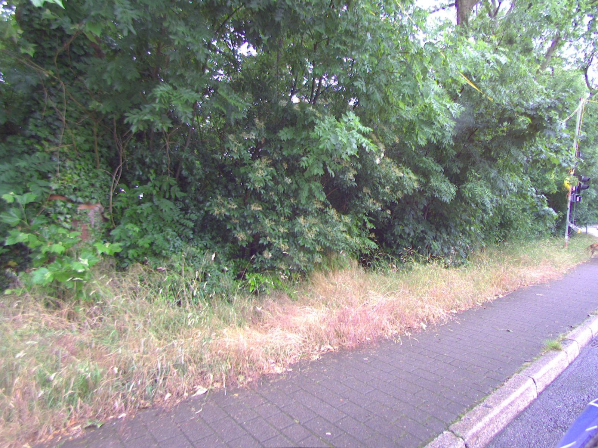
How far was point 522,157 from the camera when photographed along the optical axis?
7.99 metres

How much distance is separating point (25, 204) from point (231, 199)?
6.99 ft

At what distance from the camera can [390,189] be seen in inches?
277

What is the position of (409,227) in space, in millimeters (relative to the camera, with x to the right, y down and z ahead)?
(2419, 72, 8127)

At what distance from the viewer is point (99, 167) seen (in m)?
4.12

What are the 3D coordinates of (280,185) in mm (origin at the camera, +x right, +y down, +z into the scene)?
(-239, -485, 4799)

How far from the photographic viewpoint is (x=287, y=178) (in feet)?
16.1

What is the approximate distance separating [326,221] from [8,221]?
3.43 metres

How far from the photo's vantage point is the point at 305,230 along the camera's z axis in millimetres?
5395

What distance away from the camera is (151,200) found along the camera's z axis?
175 inches

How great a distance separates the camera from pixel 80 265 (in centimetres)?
319

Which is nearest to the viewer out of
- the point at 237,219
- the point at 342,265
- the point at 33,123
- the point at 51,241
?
the point at 51,241

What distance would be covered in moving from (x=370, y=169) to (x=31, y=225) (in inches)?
180

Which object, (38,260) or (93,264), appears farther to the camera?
(93,264)

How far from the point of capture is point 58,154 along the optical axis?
152 inches

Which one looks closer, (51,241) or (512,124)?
(51,241)

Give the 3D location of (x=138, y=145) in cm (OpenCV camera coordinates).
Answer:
(-177, -84, 411)

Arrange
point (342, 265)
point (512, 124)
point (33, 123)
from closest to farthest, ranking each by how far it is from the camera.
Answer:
1. point (33, 123)
2. point (342, 265)
3. point (512, 124)

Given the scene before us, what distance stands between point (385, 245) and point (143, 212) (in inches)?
216

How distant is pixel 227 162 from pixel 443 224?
601 cm

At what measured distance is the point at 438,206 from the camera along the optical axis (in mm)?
8955

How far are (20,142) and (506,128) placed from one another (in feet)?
25.8

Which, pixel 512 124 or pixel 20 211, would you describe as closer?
pixel 20 211
